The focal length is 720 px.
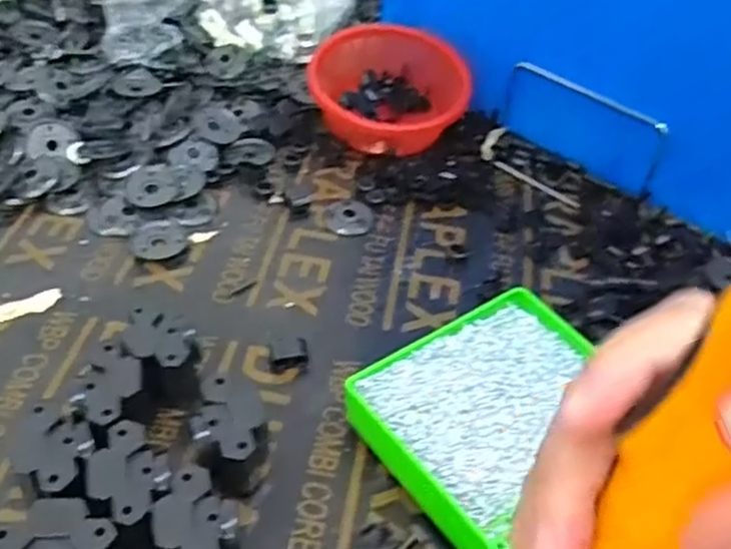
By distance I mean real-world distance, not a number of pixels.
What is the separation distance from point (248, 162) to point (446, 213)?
17.4cm

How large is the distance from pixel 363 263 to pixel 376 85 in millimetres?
216

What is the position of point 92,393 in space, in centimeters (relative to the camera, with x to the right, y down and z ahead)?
(-15.3, 6.6, 40.3)

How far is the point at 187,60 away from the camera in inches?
28.08

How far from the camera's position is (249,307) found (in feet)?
1.675

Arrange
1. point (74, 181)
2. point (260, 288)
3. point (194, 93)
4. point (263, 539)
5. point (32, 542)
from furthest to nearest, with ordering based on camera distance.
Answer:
1. point (194, 93)
2. point (74, 181)
3. point (260, 288)
4. point (263, 539)
5. point (32, 542)

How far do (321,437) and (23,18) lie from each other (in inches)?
22.58

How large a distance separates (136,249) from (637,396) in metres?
0.441

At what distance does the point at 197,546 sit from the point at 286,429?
108 mm

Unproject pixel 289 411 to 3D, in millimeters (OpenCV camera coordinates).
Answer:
(-47, 85, 450)

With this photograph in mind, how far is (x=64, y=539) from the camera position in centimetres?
34.1

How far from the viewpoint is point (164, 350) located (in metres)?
0.424

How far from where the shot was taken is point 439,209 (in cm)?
60.7

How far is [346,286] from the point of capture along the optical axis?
1.745ft

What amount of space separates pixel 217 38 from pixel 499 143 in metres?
0.304

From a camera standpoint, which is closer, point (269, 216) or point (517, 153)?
point (269, 216)

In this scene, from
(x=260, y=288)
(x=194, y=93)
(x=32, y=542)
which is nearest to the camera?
(x=32, y=542)

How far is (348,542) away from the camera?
0.390 metres

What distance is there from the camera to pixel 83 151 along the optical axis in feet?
1.956

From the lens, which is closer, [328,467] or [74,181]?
[328,467]

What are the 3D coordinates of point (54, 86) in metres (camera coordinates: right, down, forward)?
(-0.277, -0.167, 0.642)

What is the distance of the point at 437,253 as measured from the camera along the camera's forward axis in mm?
566

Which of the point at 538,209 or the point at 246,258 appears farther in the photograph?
the point at 538,209
